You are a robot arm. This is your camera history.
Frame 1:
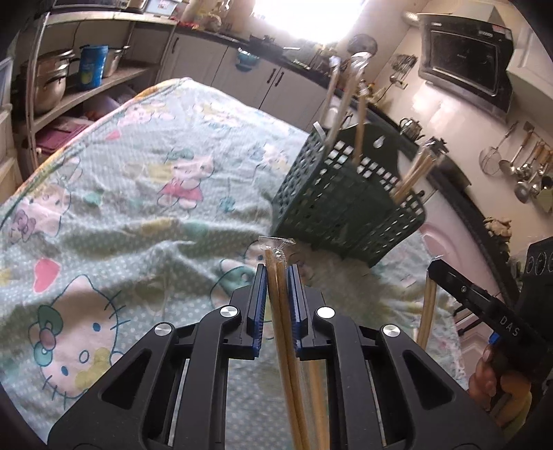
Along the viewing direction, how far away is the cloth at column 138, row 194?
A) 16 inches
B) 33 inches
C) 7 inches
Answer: C
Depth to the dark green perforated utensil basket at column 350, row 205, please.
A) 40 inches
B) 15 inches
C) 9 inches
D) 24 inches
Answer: C
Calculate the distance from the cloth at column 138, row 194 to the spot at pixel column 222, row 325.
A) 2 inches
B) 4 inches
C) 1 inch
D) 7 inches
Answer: D
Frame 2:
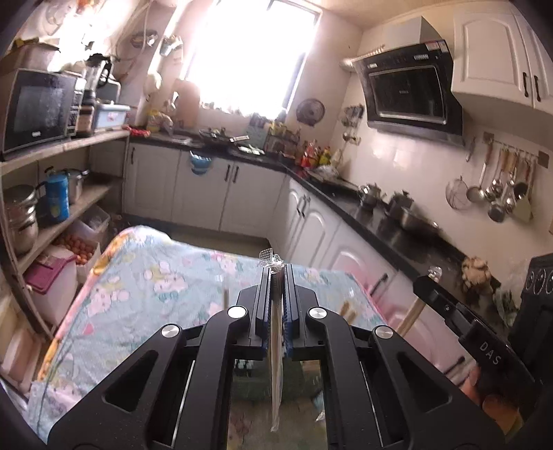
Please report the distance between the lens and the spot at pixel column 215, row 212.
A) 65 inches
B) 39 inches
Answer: A
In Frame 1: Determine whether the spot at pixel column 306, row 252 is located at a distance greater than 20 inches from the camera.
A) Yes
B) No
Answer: B
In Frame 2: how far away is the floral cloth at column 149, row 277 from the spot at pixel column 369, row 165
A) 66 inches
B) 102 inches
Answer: A
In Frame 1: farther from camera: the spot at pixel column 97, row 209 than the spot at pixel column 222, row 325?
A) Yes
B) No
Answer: A
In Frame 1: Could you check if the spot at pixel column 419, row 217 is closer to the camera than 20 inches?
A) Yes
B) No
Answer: A
